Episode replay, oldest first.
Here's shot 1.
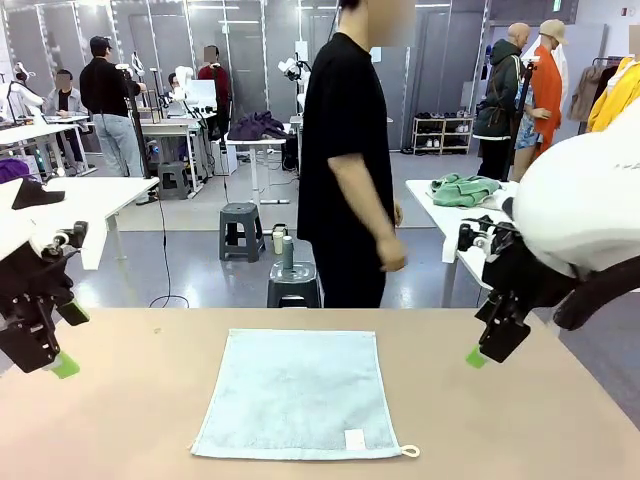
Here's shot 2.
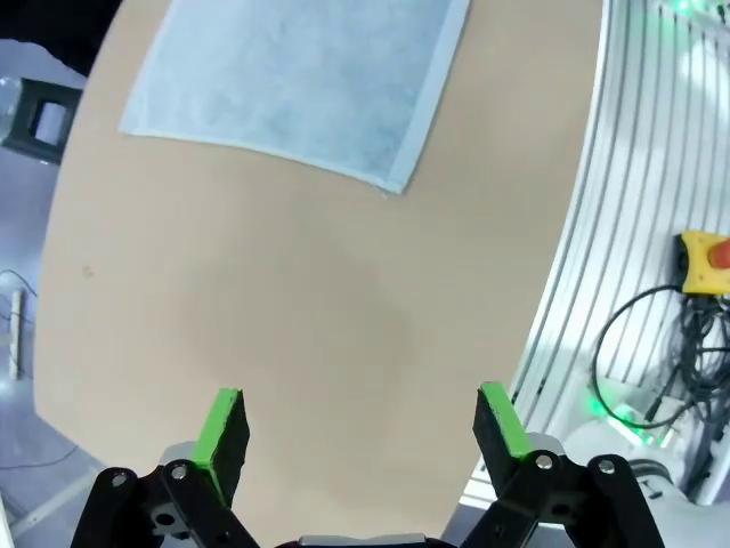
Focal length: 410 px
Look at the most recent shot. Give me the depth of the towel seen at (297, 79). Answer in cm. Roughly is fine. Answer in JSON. {"estimate_cm": 38}
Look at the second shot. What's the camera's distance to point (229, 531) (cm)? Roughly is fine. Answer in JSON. {"estimate_cm": 7}
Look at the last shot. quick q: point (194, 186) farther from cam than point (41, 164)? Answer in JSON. {"estimate": false}
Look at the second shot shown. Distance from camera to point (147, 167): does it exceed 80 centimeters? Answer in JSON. {"estimate": false}
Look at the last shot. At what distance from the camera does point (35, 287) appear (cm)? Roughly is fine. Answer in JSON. {"estimate_cm": 147}
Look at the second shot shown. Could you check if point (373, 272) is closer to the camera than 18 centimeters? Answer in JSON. {"estimate": false}
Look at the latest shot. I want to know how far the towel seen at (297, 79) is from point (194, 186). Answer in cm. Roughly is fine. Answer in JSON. {"estimate_cm": 15}
